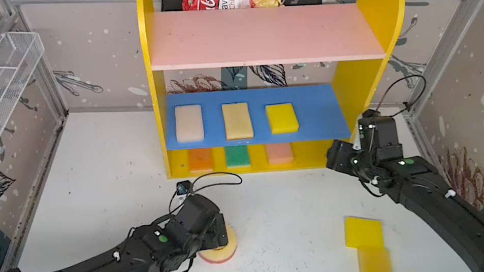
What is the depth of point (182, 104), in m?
1.006
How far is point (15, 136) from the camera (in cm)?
101.2
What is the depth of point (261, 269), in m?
0.891
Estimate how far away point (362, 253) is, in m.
0.906
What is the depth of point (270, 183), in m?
1.053
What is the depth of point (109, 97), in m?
1.232
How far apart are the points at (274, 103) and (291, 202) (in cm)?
27.7
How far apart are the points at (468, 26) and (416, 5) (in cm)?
15.4
